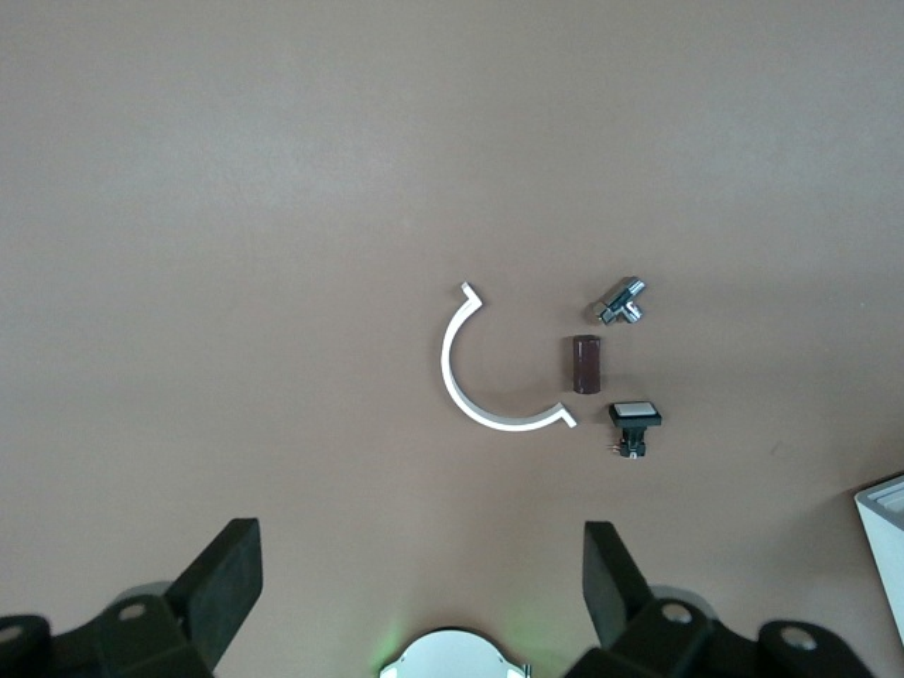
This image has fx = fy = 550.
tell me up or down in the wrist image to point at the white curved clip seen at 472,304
up

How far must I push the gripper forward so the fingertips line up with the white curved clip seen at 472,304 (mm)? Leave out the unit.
426

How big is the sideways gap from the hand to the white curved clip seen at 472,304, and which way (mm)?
right by 26

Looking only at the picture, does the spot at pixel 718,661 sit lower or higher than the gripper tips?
lower

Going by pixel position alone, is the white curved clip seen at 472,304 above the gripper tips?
yes

